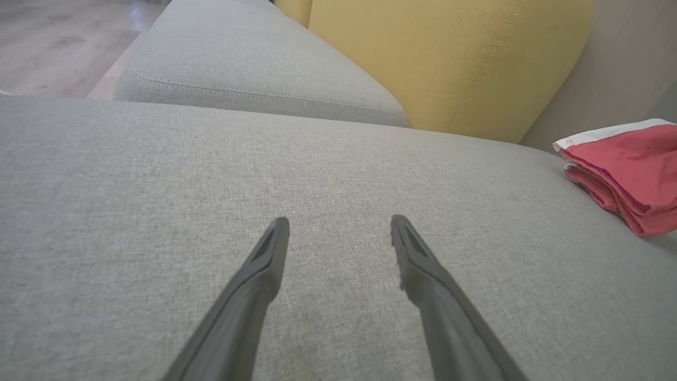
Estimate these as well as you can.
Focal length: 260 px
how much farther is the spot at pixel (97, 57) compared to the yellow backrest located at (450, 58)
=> 61.6 cm
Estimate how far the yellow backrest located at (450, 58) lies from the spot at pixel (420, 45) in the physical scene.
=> 10.7 cm
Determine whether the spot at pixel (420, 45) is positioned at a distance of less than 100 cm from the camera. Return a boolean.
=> true
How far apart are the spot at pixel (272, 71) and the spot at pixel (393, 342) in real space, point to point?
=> 48.1 cm
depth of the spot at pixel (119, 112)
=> 20.8 cm
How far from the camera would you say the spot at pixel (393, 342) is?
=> 11.1 cm
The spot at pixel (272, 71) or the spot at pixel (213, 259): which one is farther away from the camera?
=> the spot at pixel (272, 71)
